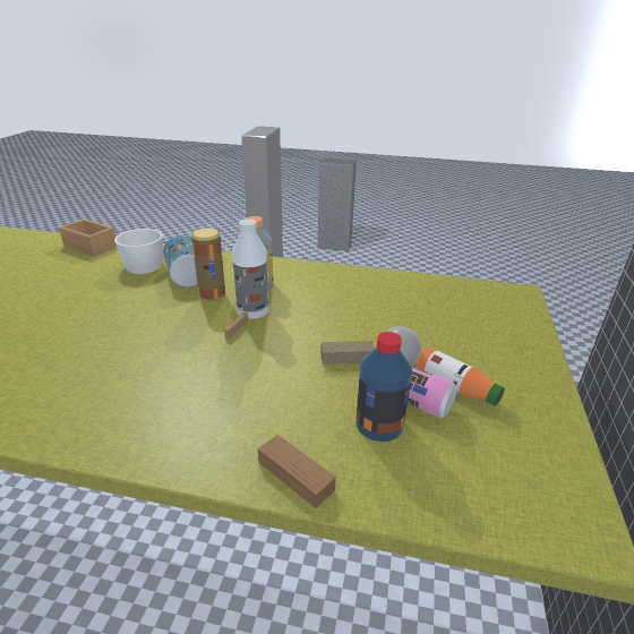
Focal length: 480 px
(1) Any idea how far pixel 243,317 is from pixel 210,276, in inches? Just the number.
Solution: 5
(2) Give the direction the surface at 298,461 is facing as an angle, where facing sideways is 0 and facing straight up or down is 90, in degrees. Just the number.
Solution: 90
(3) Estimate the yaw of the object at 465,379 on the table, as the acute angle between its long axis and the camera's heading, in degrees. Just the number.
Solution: 47
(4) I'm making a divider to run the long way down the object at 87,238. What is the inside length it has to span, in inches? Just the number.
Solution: 4
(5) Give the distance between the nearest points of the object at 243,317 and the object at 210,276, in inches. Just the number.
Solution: 4
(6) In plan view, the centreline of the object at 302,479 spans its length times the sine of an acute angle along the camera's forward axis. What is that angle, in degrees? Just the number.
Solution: 42
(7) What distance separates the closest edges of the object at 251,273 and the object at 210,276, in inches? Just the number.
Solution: 2
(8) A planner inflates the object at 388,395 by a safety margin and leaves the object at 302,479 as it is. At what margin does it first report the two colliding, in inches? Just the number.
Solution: 4
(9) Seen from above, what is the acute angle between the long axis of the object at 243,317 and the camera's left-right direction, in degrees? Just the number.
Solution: 66
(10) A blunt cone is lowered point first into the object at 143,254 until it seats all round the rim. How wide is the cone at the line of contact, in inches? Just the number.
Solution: 4
